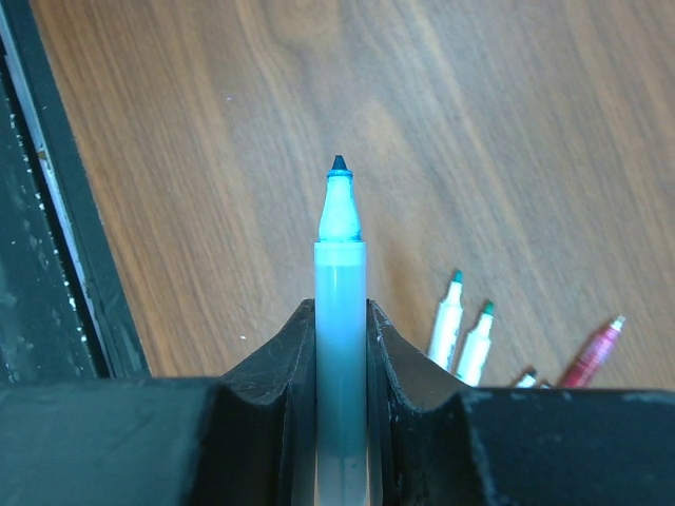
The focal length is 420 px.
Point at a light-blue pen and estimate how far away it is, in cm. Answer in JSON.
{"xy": [341, 248], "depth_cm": 11.1}
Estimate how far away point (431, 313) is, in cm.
23.7
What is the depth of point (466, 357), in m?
0.23
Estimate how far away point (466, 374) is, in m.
0.23
